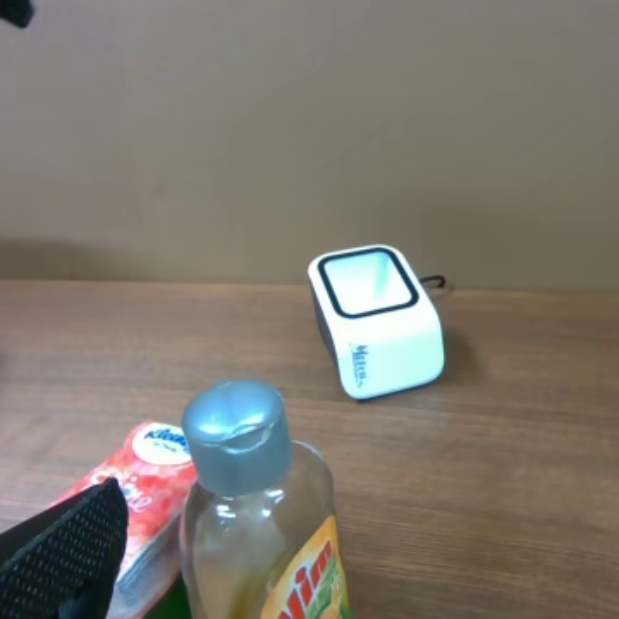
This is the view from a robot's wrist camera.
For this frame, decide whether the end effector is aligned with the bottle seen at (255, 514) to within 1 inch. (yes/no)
No
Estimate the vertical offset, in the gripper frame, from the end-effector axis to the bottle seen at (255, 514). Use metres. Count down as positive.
0.059
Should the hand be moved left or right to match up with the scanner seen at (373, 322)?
left
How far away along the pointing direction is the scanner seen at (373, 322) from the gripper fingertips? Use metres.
0.329
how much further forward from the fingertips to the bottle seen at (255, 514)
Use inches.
2.3
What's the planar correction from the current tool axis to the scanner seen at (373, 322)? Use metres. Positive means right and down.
(-0.019, 0.124)
